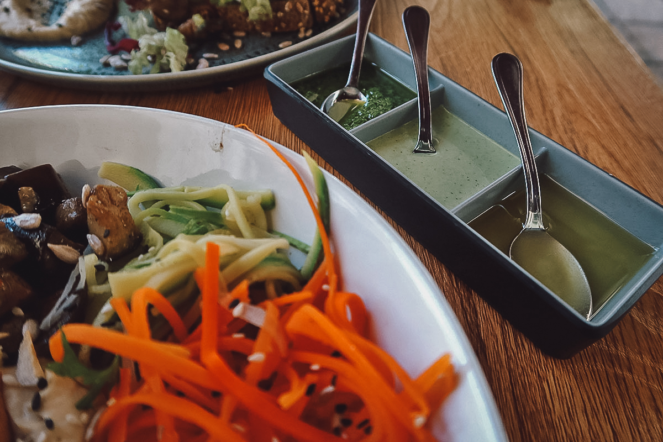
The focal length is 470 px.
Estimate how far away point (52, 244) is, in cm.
16.7
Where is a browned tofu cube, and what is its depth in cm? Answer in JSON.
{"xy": [111, 221], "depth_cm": 16.7}
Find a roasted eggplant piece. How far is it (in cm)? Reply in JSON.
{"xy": [72, 219], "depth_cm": 17.6}
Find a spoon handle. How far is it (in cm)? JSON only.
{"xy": [520, 128], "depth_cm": 21.0}
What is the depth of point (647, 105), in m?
0.263
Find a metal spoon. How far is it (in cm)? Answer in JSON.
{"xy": [533, 230], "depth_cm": 19.1}
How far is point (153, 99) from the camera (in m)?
0.276
